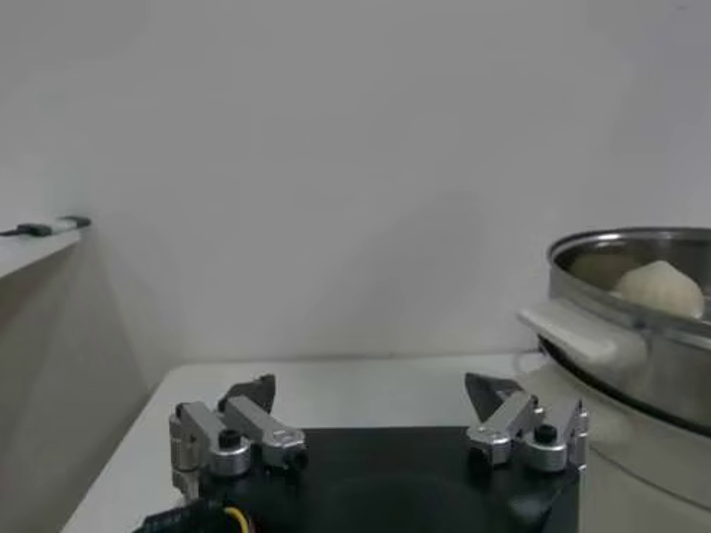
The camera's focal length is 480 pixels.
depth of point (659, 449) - 32 centimetres
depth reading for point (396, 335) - 70 centimetres
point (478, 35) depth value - 58 centimetres
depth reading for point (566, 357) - 38 centimetres
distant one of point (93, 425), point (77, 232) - point (93, 425)
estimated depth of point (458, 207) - 65 centimetres
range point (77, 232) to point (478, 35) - 58 centimetres
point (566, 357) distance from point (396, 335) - 34 centimetres
